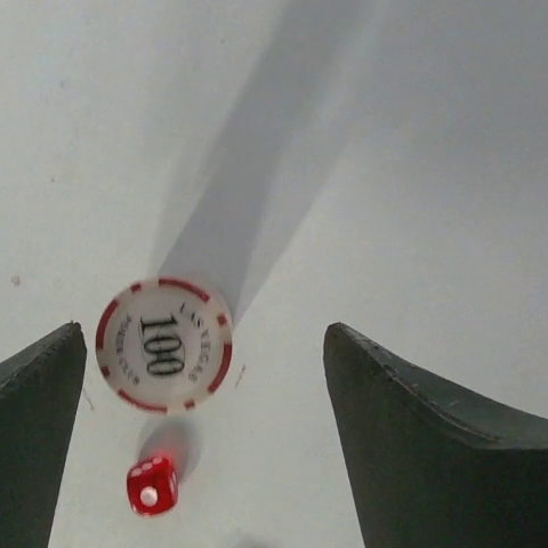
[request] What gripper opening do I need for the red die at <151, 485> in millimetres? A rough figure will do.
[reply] 20
